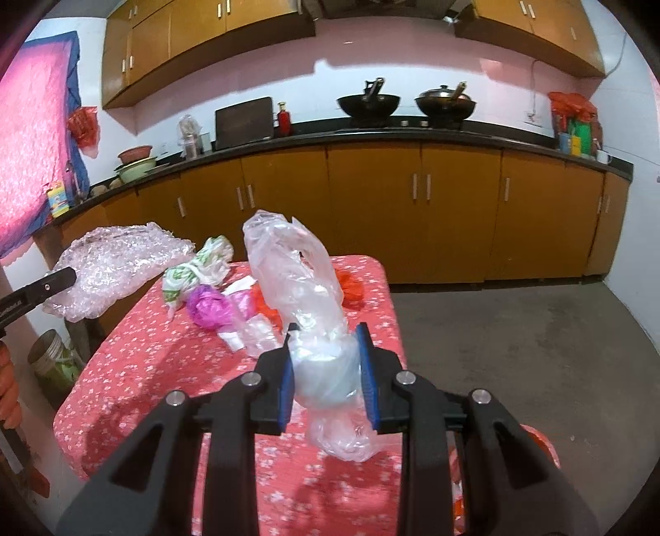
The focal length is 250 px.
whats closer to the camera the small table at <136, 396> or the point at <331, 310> the point at <331, 310>
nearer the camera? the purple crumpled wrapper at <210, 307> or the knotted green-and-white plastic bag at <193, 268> The nearer one is the purple crumpled wrapper.
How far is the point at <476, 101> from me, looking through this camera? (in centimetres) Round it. I'd estimate 111 centimeters.
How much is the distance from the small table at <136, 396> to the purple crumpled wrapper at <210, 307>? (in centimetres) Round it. approx 19 centimeters
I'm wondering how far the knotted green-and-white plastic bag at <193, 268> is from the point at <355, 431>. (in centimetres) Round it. Best guess: 43 centimeters.
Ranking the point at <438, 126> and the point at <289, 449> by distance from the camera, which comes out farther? It would be the point at <438, 126>.
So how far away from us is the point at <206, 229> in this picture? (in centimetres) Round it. Approximately 119 centimeters.
